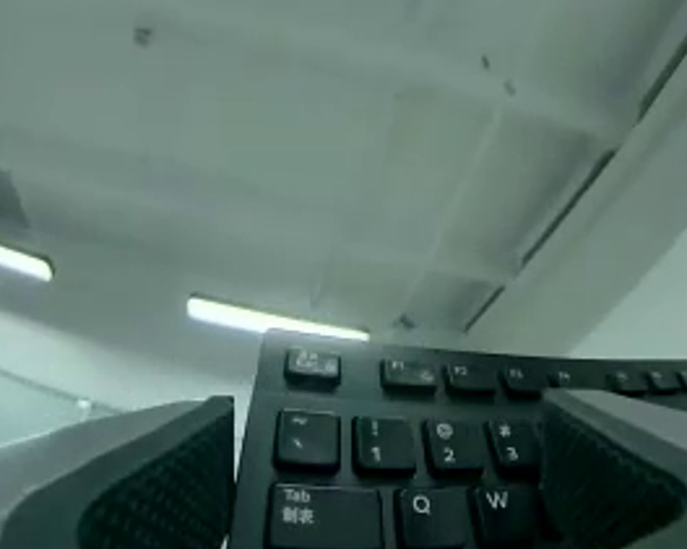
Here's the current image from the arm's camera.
**What depth does the camera see point <238, 266> at? Roughly is fine.**
3.2 m

**Which is the more faraway one, point <284, 160> or point <407, 22>?**
point <284, 160>

**Depth of point <141, 290> from the viewer? Roughly is fine.**
3.2 m

**Less than 1 m from the camera: is that where point <136, 81> is? Write 1 for yes and 0 for no.**
0

